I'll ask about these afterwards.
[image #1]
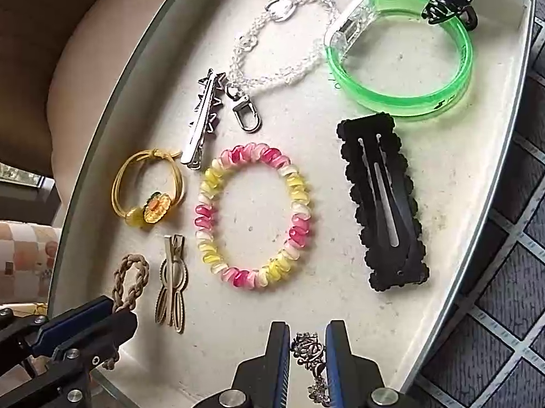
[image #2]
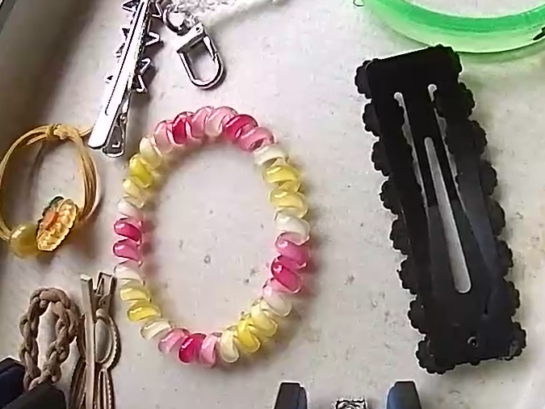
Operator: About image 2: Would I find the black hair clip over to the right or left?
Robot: right
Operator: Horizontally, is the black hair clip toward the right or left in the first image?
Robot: right
